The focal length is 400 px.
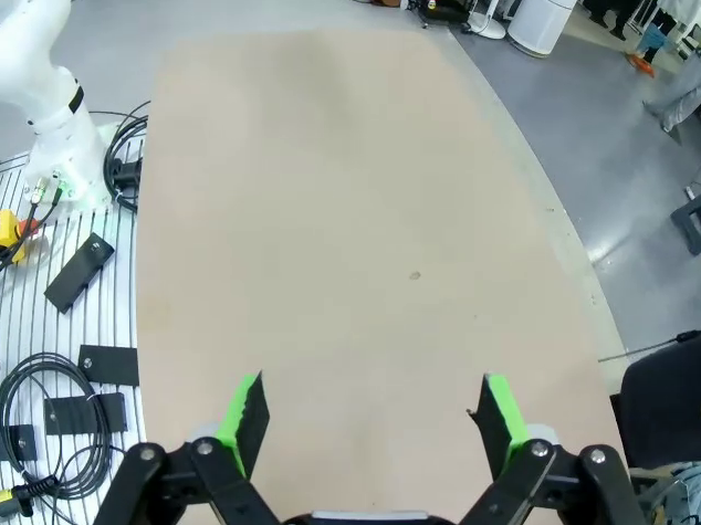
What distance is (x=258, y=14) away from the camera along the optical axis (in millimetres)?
2249

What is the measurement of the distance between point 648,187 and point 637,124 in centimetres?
78.1

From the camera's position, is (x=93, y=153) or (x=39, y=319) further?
(x=93, y=153)

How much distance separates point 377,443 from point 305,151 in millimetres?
420

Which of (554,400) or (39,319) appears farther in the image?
(39,319)

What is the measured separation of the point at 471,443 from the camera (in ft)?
1.356

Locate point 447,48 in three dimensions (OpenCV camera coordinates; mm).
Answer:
(654, -1461, 2357)

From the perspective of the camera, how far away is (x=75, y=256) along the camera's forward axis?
582 millimetres

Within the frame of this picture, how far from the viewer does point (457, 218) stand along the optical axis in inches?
22.00

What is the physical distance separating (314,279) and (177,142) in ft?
1.050

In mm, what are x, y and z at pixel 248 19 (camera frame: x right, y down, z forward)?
(-675, -1616, 2212)

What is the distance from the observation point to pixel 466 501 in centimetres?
38.0

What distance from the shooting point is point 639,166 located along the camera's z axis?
7.150 ft

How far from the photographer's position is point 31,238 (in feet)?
1.960

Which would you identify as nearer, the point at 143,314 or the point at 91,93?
the point at 143,314

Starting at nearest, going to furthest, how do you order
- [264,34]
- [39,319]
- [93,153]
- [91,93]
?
[39,319], [93,153], [264,34], [91,93]

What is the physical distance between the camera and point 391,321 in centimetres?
47.2

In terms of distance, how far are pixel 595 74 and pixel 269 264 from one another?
3.539 m

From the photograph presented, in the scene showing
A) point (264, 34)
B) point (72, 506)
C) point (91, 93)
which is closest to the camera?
point (72, 506)

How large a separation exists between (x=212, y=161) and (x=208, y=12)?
2.429m

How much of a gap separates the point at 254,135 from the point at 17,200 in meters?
0.575

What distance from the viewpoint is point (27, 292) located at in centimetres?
55.1

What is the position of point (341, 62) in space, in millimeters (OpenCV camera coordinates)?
(-18, -393, 707)
